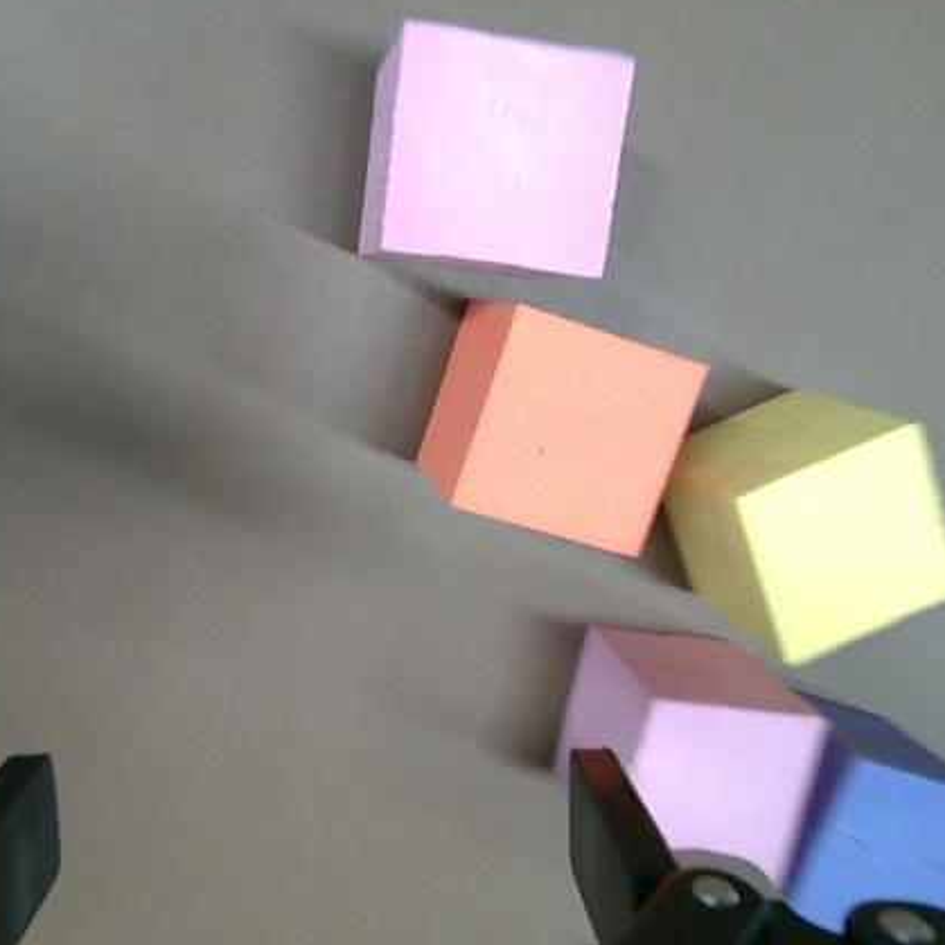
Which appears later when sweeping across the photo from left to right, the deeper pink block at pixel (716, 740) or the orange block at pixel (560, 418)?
the deeper pink block
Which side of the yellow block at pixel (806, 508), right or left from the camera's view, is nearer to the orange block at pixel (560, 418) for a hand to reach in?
left
